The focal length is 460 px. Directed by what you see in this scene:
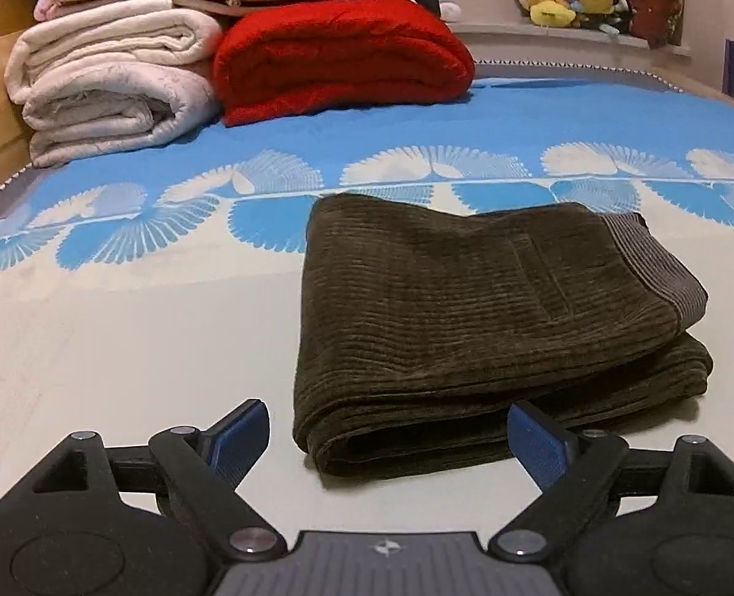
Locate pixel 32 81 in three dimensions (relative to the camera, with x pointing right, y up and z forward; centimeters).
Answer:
(-90.2, 57.4, 87.5)

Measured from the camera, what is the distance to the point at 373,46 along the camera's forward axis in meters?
0.850

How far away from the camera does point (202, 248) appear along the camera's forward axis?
0.528 metres

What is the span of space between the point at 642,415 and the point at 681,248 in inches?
10.81

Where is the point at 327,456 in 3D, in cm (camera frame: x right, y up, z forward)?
(-2.4, -9.4, 26.1)

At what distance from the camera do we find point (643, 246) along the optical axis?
324 mm

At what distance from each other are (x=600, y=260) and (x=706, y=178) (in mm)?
496

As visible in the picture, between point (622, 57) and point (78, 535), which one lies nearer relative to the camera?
point (78, 535)

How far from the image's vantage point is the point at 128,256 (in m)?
0.536

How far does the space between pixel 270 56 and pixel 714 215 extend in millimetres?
871

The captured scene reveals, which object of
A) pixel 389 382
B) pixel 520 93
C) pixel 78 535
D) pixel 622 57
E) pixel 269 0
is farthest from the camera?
pixel 622 57

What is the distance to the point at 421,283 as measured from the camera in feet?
1.131

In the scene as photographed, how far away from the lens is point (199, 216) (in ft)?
1.964

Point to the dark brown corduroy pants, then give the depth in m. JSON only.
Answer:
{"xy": [481, 316], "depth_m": 0.313}

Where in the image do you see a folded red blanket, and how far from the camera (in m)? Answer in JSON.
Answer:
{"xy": [340, 55], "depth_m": 0.869}

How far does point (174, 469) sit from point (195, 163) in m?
0.808

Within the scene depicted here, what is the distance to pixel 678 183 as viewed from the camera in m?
0.583

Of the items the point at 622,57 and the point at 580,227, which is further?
the point at 622,57

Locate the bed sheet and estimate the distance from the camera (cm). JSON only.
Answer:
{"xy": [95, 352], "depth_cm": 39.1}

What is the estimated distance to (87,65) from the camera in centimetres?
83.1
